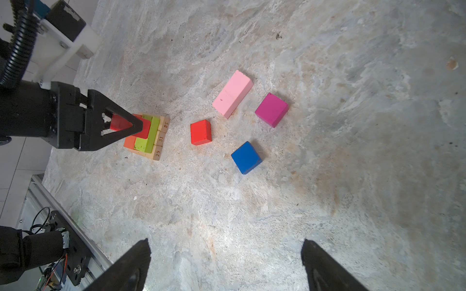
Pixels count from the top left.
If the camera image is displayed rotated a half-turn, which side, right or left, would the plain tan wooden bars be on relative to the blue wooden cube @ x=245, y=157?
right
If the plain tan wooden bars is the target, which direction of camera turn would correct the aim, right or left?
left
